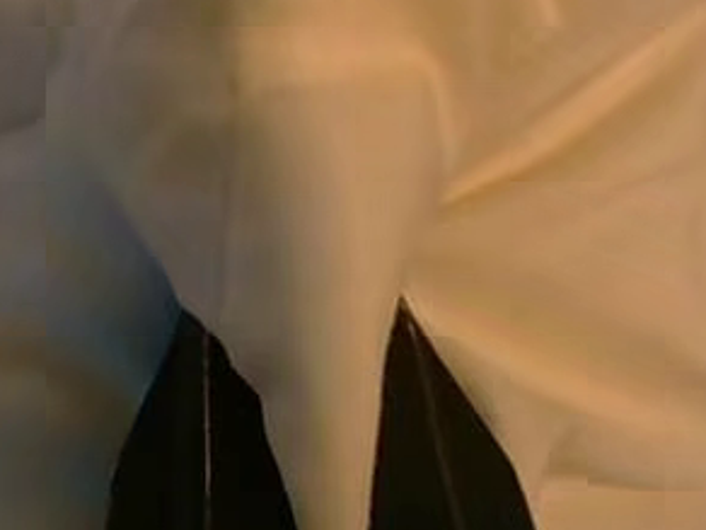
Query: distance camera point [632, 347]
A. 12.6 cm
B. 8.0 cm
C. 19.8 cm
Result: A. 12.6 cm
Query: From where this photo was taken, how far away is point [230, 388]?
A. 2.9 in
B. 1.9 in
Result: A. 2.9 in
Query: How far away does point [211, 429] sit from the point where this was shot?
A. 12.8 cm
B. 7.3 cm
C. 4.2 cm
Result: B. 7.3 cm
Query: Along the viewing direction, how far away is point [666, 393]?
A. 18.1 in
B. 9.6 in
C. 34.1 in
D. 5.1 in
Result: D. 5.1 in
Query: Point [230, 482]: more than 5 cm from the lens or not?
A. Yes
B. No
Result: A. Yes
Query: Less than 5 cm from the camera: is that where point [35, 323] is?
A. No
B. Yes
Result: A. No
